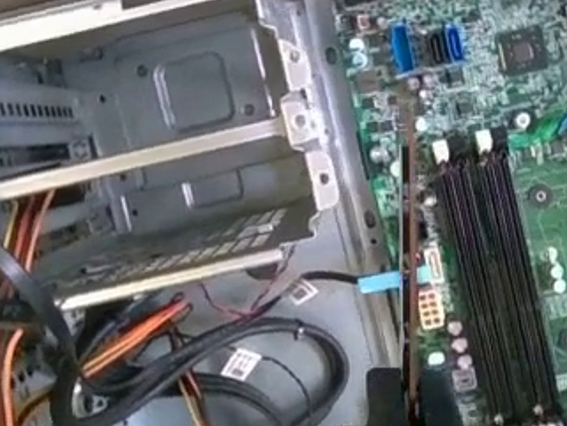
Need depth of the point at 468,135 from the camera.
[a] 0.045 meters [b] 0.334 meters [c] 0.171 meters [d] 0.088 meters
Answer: b
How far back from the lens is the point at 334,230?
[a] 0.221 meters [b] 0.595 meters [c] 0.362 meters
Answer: c
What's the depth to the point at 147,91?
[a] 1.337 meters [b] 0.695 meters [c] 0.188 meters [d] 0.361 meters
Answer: d
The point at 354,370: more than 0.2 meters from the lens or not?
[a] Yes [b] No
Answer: a
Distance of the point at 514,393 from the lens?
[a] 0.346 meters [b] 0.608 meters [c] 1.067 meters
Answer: a
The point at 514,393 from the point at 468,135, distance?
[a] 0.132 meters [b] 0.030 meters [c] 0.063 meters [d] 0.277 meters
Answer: a
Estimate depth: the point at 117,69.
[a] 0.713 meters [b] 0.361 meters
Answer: b
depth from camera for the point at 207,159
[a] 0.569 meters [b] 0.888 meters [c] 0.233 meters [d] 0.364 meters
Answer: d
